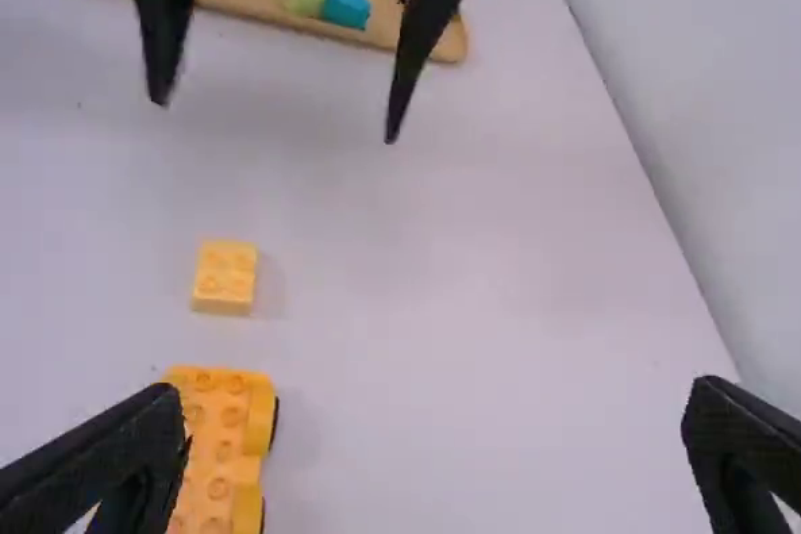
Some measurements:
> In tool terms, how much left/right and up/down until the tool tip points at the teal block seen at (346, 10) (cm)? Number only. Count right and up as positive.
(-8.1, 3.2)
> Determine if the end effector, advanced 63 centimeters along its pointing direction, would still be short of the teal block seen at (346, 10).
no
